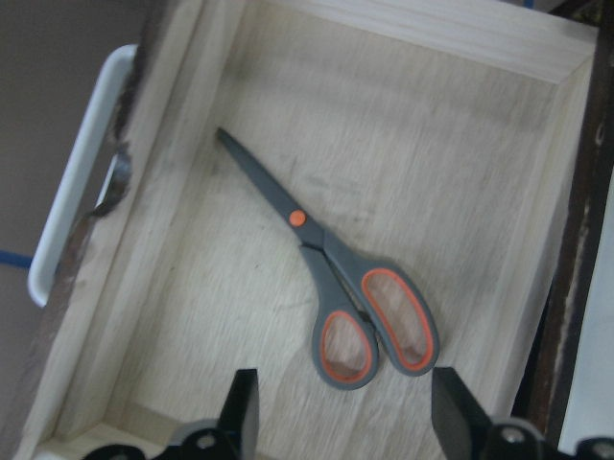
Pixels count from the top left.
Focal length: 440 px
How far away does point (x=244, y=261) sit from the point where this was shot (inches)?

about 11.3 in

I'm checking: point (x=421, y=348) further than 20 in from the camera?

no

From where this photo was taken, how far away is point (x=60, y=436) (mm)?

about 250 mm

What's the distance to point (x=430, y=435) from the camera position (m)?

about 0.273 m

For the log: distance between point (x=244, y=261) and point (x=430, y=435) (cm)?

about 15.9 cm

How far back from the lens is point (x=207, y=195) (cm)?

about 29.3 cm

